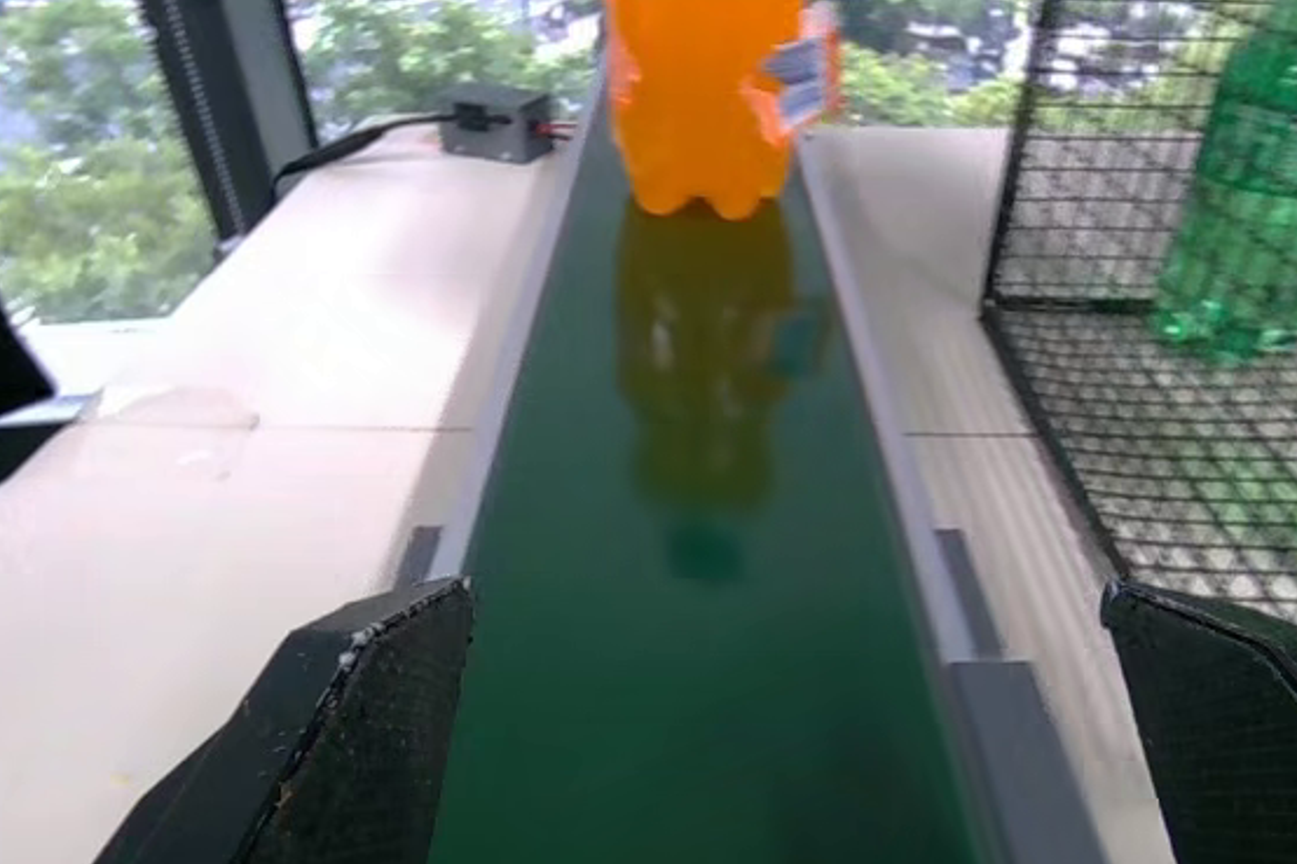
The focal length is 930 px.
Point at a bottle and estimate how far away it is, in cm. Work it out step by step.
Location: (698, 92)
Edge pixels: (612, 97), (834, 97)
Size in the image = 834 - 612 = 222 px
Physical size ≈ 7.7 cm
Distance = focal length · physical size / size in the image = 930 · 7.7 / 222 = 32.3 cm
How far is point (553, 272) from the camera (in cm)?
26.9
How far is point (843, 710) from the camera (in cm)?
14.7
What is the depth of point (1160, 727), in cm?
9.0
